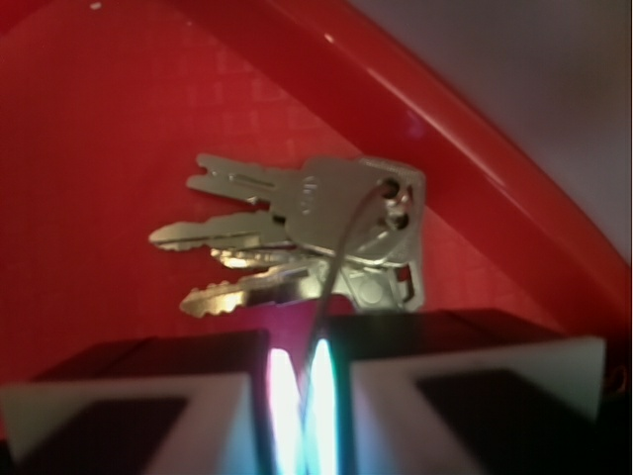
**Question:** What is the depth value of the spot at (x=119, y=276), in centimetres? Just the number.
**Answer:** 7.7

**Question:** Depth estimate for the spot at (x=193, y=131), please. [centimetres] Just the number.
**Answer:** 8.1

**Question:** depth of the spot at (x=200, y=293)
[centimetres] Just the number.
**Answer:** 7.7

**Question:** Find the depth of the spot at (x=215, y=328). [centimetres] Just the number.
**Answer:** 7.9

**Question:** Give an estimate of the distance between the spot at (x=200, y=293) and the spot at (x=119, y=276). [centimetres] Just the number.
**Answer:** 2.1

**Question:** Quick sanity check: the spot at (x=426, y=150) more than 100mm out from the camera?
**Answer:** No.

